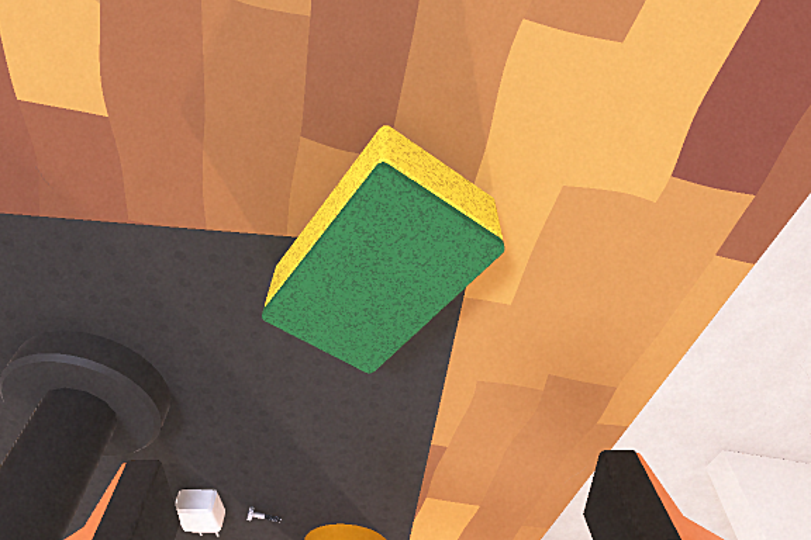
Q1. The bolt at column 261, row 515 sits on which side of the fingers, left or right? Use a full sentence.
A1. Relative to the end effector, the bolt at column 261, row 515 falls on the left.

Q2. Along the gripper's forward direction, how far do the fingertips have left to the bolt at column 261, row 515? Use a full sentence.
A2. Moving straight along its axis, the tool tip reaches the level of the bolt at column 261, row 515 after 179 mm.

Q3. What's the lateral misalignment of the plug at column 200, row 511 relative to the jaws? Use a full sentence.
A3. The side-to-side move that centers the gripper on the plug at column 200, row 511 is 114 mm left.

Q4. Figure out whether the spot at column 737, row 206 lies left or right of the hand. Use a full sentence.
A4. To reach the spot at column 737, row 206, the hand has to go right.

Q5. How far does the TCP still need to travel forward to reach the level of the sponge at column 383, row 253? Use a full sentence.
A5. The forward offset of the sponge at column 383, row 253 from the gripper's fingertips along the approach axis is 106 mm.

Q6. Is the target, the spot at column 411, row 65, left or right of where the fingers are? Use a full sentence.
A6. With respect to the fingers, the spot at column 411, row 65 is located on the right.

